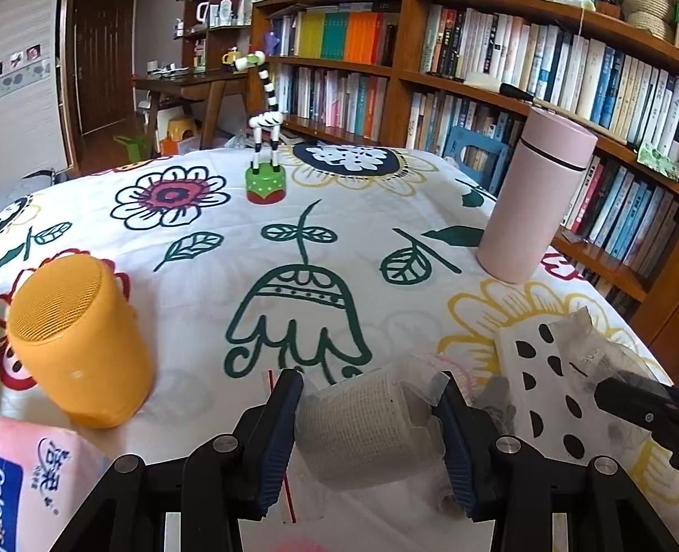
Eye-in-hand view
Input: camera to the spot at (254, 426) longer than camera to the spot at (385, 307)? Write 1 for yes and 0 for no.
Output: 0
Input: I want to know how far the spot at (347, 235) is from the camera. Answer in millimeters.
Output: The depth is 324 millimetres.
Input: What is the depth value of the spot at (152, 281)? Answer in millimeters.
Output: Approximately 249 millimetres.
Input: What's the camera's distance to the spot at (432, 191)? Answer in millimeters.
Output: Its depth is about 428 millimetres.
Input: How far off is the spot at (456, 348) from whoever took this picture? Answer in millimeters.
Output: The camera is 230 millimetres from the spot at (456, 348).
